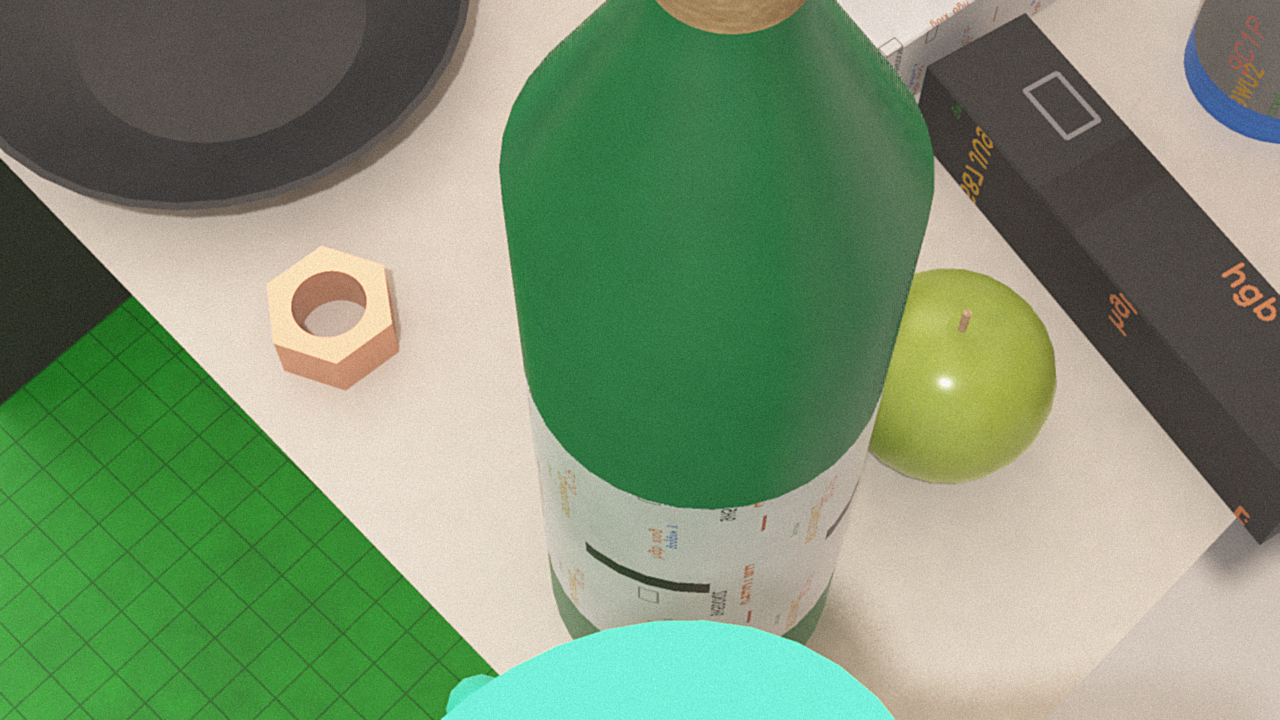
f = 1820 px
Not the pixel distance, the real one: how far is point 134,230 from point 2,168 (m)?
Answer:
Approx. 0.84 m.
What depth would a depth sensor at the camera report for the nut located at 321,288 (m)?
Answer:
Approx. 0.61 m.
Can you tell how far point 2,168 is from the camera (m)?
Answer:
Approx. 1.40 m.
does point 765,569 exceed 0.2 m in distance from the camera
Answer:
Yes.
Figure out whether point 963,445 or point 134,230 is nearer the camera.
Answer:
Point 963,445.
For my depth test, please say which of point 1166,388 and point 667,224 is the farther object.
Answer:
Point 1166,388.
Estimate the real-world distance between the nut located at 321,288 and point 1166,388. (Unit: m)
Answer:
Approx. 0.28 m.
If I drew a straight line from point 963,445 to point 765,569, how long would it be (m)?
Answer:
Approx. 0.11 m.
